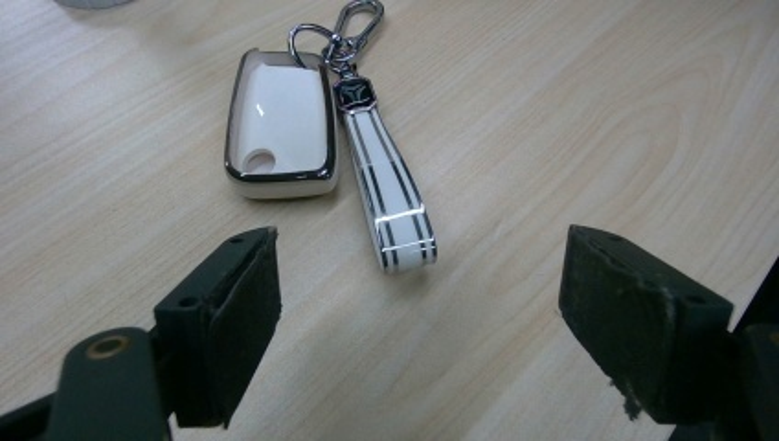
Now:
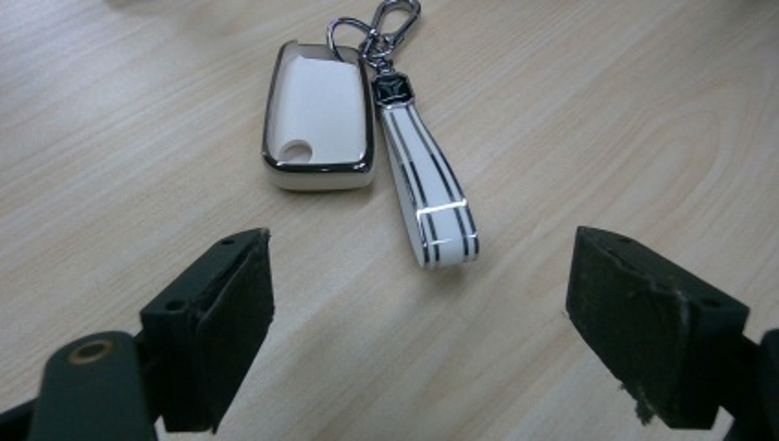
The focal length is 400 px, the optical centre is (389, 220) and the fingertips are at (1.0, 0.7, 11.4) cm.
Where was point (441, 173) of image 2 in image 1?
[401, 180]
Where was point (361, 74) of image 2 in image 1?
[322, 80]
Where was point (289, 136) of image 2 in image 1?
[252, 146]
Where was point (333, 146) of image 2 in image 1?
[295, 153]
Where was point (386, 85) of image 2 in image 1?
[349, 90]
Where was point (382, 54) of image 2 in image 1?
[346, 58]
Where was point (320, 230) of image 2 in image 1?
[286, 237]
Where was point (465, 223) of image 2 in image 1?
[423, 228]
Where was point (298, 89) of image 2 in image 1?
[261, 97]
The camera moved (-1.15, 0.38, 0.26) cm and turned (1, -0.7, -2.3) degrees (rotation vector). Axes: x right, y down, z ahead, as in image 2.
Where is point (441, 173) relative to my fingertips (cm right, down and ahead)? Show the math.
Match in image 1: (401, 180)
Lens distortion: small
With the camera's turn undone = (401, 180) rotated by (-1, 0.7, 2.3) degrees = (407, 188)
Disparity in x = 407 − 441 = -34 px
Pixels from centre = 407 − 389 = 18 px
Depth = (focal length × move right − pixels from centre × move ahead) ÷ disparity = (400 × (-1.15) − 18 × 0.26) ÷ (-34) = (-460 − 4.68) ÷ (-34) = -464.68 ÷ (-34) = 13.7 cm
Right of the camera = (x − centre x) × depth ÷ focal length = (441 − 389) × 13.7 ÷ 400 = 1.8 cm
Down from the camera = (y − centre y) × depth ÷ focal length = (173 − 220) × 13.7 ÷ 400 = -1.6 cm
From the fingertips = (right, down, depth) − fingertips = (1.8, -1.6, 13.7) − (1.0, 0.7, 11.4) = (0.8, -2.3, 2.3) cm
Would closing now pinch that exact spot? no
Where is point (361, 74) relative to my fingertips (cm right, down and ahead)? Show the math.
Match in image 1: (322, 80)
Lens distortion: small
With the camera's turn undone = (322, 80) rotated by (-1, 0.7, 2.3) degrees = (333, 86)
Disparity in x = 333 − 361 = -28 px
Pixels from centre = 333 − 389 = -56 px
Depth = (focal length × move right − pixels from centre × move ahead) ÷ disparity = (400 × (-1.15) − (-56) × 0.26) ÷ (-28) = (-460 − (-14.56)) ÷ (-28) = -445.44 ÷ (-28) = 15.9 cm
Right of the camera = (x − centre x) × depth ÷ focal length = (361 − 389) × 15.9 ÷ 400 = -1.1 cm
Down from the camera = (y − centre y) × depth ÷ focal length = (74 − 220) × 15.9 ÷ 400 = -5.8 cm
From the fingertips = (right, down, depth) − fingertips = (-1.1, -5.8, 15.9) − (1.0, 0.7, 11.4) = (-2.1, -6.5, 4.5) cm
Would closing now pinch that exact spot? no
